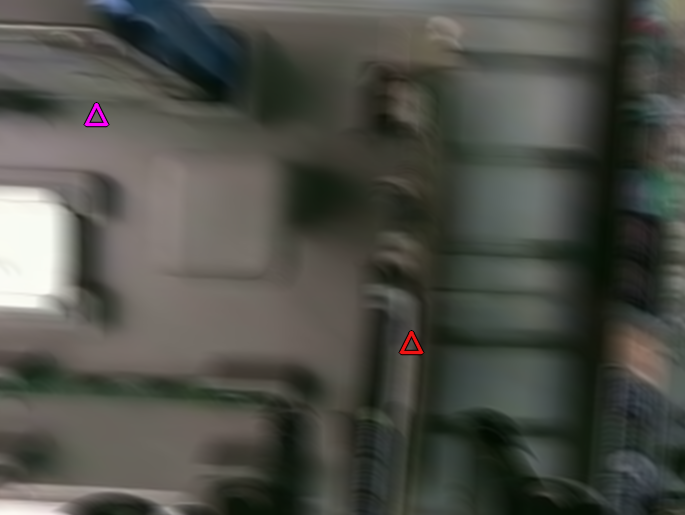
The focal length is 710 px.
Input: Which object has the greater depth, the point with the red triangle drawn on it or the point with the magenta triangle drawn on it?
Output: The point with the magenta triangle drawn on it.
